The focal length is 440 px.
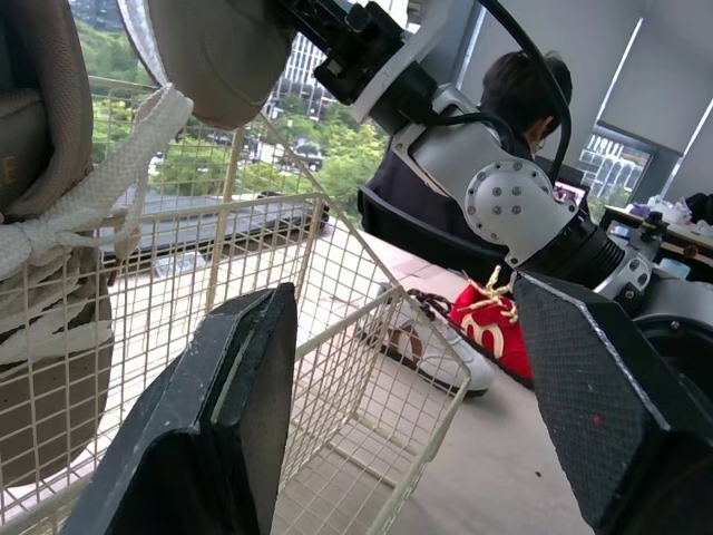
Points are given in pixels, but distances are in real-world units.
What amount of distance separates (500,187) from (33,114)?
8.79 inches

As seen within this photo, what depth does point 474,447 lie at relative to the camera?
1.250 ft

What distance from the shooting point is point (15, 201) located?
12.8cm

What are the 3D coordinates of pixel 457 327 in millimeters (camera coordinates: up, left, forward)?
(-79, -117, 548)

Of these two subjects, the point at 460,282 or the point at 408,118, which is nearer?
the point at 408,118

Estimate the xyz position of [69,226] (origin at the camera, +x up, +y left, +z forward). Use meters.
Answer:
(0.012, 0.092, 0.135)

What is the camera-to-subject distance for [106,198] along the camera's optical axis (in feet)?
0.464

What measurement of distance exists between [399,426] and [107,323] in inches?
10.36

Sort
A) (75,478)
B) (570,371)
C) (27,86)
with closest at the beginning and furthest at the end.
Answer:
(570,371), (27,86), (75,478)

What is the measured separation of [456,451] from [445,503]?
5.9cm

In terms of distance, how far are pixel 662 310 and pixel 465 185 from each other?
0.131 meters

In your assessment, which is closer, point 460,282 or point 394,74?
point 394,74

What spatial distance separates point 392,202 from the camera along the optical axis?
3.180 feet

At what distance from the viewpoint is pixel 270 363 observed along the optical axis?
72mm

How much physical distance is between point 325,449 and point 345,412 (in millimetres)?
37

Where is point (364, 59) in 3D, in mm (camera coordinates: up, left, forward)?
(118, -1, 253)

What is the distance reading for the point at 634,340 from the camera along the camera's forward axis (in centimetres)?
6.7

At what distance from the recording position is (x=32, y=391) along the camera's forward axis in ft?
0.557

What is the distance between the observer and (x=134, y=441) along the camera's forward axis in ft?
0.187

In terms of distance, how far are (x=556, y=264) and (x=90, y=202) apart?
24.2 centimetres

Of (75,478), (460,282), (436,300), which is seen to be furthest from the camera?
(460,282)

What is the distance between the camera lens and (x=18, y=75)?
0.127m

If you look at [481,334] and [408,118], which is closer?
[408,118]
